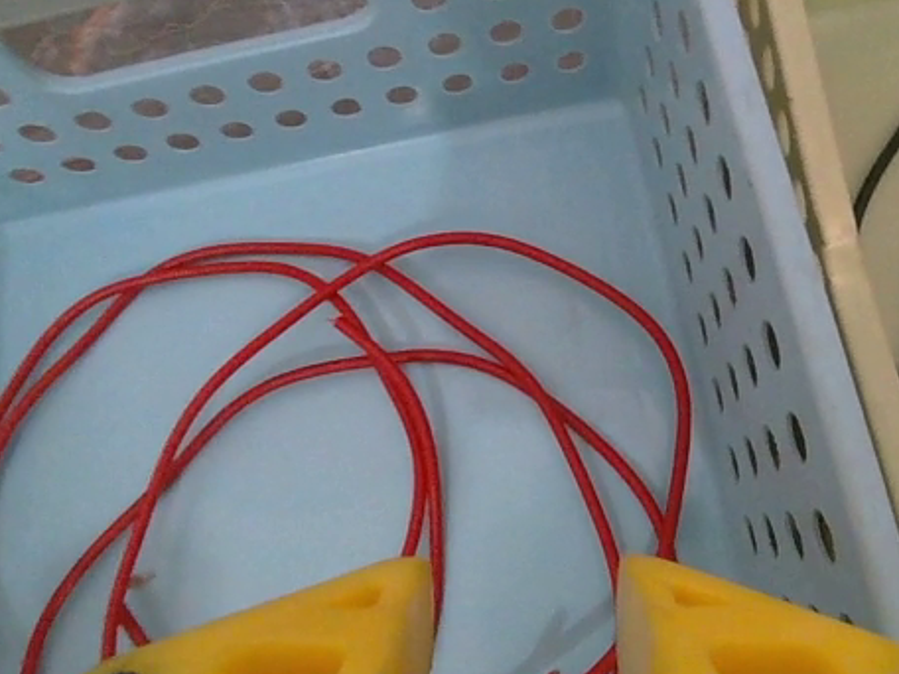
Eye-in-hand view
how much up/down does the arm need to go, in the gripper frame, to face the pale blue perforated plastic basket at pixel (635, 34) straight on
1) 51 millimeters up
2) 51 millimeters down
1
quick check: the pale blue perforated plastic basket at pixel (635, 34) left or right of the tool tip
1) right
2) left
1
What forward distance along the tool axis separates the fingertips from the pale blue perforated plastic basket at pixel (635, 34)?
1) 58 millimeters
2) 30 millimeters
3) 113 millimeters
3
